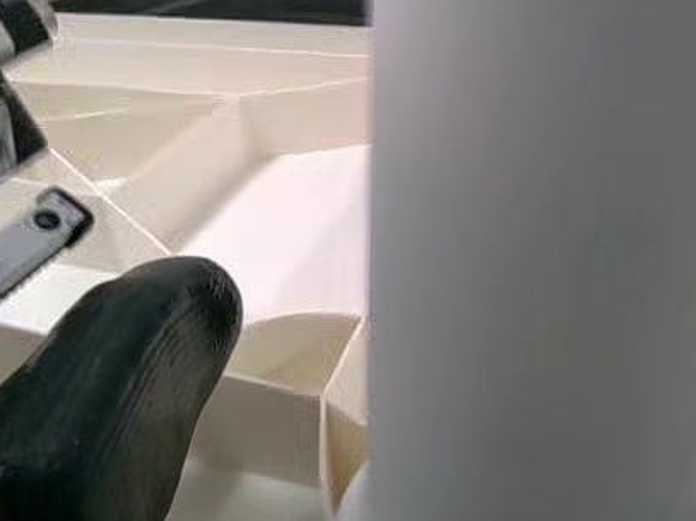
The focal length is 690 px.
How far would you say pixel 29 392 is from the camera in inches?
2.49

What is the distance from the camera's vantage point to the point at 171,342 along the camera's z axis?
74mm

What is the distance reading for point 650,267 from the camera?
0.050 meters

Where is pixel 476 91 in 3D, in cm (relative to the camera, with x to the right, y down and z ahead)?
(0.9, -1.2, 4.6)

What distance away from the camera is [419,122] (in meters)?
0.049

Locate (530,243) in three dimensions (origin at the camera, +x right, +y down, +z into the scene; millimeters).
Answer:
(13, -1, 50)

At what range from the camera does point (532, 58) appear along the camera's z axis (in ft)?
0.145

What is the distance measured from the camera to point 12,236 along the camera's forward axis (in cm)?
14.5

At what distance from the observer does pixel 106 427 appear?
0.062m

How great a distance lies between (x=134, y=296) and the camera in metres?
0.076

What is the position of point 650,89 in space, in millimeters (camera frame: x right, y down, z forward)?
(20, -11, 43)

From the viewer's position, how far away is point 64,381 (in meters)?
0.063
